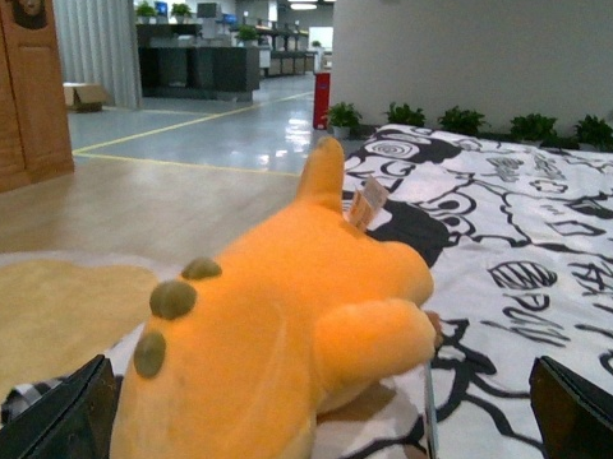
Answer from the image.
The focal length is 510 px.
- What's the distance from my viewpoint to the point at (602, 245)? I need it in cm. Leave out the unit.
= 70.1
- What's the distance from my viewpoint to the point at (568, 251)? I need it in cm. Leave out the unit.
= 68.0
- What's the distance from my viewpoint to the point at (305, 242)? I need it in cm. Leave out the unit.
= 30.9
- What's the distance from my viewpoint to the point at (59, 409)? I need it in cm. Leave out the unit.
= 8.0
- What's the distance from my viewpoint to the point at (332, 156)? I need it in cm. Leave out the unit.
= 36.0
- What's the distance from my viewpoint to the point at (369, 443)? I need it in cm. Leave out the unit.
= 30.5
